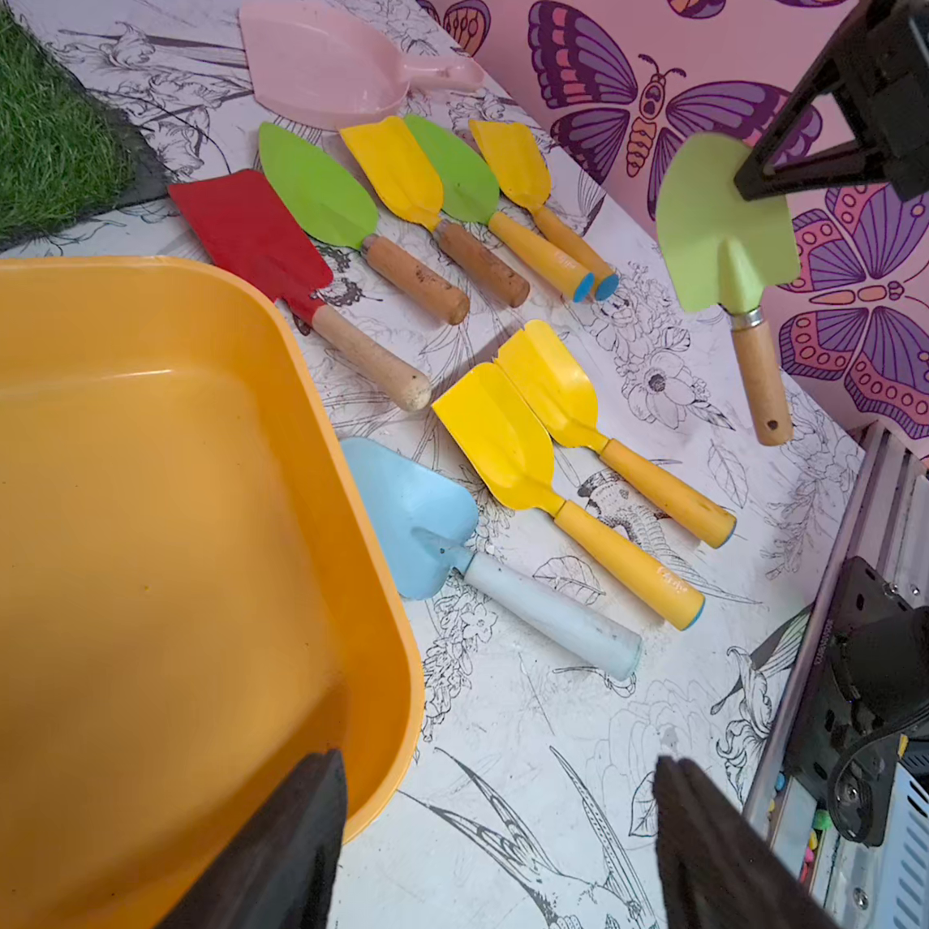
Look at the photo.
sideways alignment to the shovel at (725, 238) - Right 13.1 centimetres
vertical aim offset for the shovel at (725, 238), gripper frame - Up 6.1 centimetres
